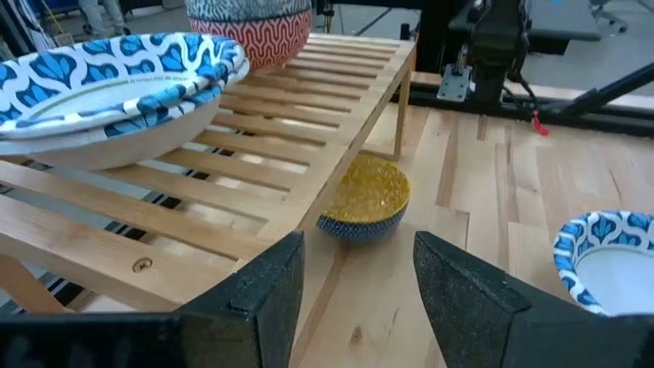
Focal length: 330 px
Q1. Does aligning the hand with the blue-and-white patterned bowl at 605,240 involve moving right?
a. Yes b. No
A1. a

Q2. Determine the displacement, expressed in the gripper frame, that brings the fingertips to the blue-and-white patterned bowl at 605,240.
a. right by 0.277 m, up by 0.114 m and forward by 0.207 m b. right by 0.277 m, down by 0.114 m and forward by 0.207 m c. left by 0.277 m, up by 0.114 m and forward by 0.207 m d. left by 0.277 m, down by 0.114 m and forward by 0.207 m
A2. b

